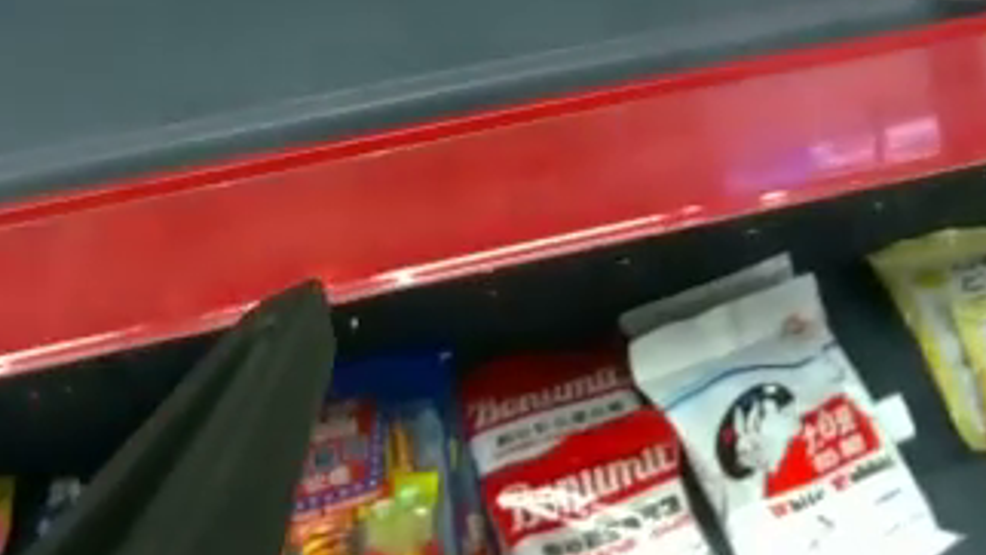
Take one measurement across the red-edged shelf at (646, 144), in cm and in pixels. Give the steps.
Physical size ≈ 3.8 cm
Opposite edges: (634, 86), (664, 230)
Apparent size = sqrt((664 - 634)^2 + (230 - 86)^2) = 147 px
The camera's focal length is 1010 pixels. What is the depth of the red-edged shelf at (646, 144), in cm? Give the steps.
Depth = focal length * physical size / apparent size = 1010 * 3.8 / 147 = 26.1 cm
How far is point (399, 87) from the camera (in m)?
0.26
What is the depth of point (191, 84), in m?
0.27
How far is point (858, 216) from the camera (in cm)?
76.4
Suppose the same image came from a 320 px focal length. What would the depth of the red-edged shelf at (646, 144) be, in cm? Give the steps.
Depth = focal length * physical size / apparent size = 320 * 3.8 / 147 = 8.3 cm
